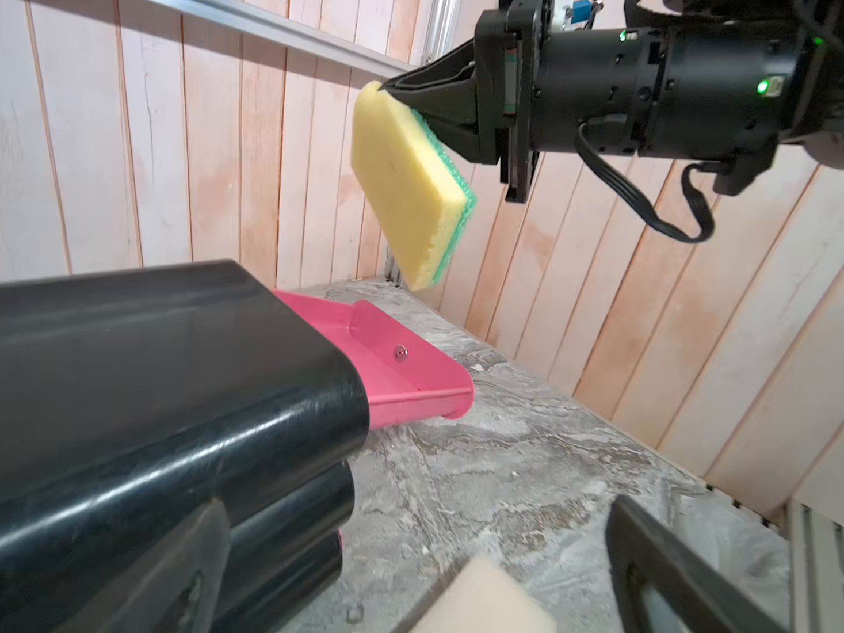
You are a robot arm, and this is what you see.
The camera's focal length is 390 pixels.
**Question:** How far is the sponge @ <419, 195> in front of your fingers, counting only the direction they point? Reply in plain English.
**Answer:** Ignoring sideways offset, the sponge @ <419, 195> is ahead of the fingertips along the gripper's axis by 16.0 centimeters.

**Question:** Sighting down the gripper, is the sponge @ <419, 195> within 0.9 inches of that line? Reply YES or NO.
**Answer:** NO

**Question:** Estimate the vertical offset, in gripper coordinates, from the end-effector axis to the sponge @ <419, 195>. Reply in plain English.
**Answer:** The up/down offset of the sponge @ <419, 195> from the tool axis, in the gripper's own frame, is 3.6 centimeters up.

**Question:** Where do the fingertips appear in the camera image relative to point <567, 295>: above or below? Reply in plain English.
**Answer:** In the camera image, the fingertips are below point <567, 295>.

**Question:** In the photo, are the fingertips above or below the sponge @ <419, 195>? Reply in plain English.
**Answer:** The fingertips appear below the sponge @ <419, 195> in the photo.

